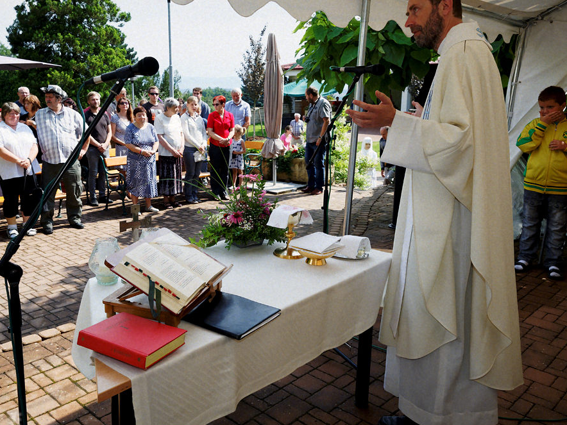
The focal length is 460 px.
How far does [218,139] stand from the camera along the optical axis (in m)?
8.64

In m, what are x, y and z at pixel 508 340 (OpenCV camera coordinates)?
(1.10, 0.62, 2.36)

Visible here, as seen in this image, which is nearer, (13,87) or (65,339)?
(65,339)

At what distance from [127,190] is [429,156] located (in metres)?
6.48

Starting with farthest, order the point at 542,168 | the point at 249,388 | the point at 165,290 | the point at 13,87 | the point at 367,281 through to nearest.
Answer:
the point at 13,87
the point at 542,168
the point at 367,281
the point at 249,388
the point at 165,290

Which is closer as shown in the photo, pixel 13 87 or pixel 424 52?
pixel 424 52

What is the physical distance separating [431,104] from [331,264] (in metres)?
0.97

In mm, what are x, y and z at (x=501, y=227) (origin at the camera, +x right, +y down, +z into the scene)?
(1055, 70, 2322)

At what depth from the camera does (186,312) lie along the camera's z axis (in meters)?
1.72

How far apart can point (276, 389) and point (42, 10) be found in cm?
2670

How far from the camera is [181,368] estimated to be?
154 centimetres

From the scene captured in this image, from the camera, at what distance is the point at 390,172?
11.2 m

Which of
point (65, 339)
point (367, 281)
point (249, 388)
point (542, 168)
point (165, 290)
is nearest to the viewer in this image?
point (165, 290)

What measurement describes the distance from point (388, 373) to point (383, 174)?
34.7 feet

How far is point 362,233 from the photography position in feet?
22.8

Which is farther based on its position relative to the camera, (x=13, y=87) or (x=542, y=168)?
(x=13, y=87)

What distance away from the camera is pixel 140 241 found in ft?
6.44

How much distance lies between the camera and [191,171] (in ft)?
29.2

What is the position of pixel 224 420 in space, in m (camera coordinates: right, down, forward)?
(-0.36, 1.25, 2.76)

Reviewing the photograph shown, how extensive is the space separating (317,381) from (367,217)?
5148mm

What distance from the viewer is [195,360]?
1.58m

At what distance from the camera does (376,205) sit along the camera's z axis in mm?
9213

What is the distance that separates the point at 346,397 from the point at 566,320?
2.59 m
